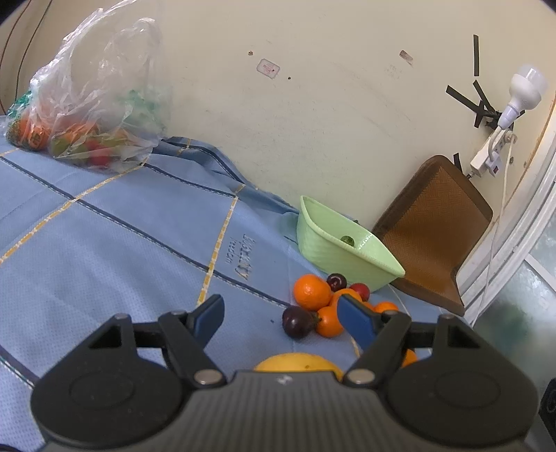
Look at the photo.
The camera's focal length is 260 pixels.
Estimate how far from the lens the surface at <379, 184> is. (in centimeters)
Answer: Approximately 50.0 centimeters
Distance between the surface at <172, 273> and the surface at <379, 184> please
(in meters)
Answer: Approximately 0.438 meters
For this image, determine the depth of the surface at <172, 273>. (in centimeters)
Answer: Approximately 20.1 centimeters
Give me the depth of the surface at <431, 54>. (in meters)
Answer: Approximately 0.357 meters
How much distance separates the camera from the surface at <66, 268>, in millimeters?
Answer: Approximately 138 millimeters
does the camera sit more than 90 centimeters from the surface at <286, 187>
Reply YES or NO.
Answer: NO
